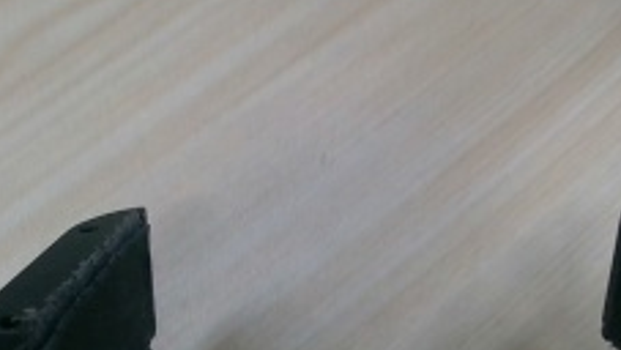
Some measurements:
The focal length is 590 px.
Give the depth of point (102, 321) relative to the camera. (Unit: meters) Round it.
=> Looks like 0.08m.
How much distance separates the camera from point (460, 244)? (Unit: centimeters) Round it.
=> Approximately 12cm.
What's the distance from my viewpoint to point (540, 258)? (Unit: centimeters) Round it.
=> Roughly 12cm from the viewpoint.
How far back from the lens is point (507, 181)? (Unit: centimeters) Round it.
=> 13cm.
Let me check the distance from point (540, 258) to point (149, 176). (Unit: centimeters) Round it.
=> approx 9cm
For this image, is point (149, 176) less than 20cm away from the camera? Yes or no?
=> yes
